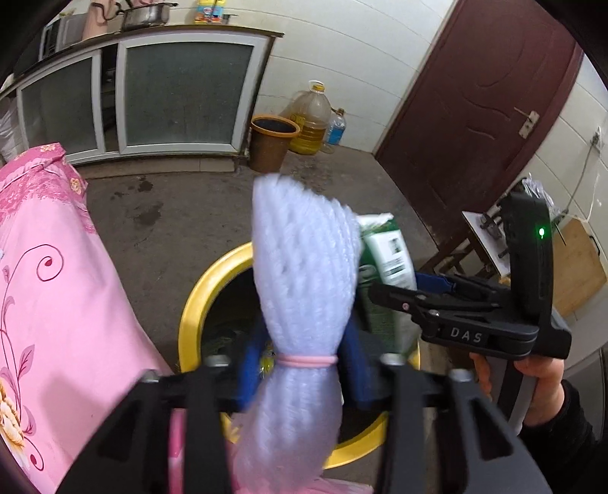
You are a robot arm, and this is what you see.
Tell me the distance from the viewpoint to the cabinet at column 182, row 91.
roughly 670 millimetres
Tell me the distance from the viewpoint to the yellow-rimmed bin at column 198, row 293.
roughly 216 millimetres
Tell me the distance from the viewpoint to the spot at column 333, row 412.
roughly 79 millimetres
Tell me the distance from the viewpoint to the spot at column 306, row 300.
roughly 90 millimetres
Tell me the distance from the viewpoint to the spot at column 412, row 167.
roughly 1457 millimetres
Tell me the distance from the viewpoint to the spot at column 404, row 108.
roughly 1413 millimetres
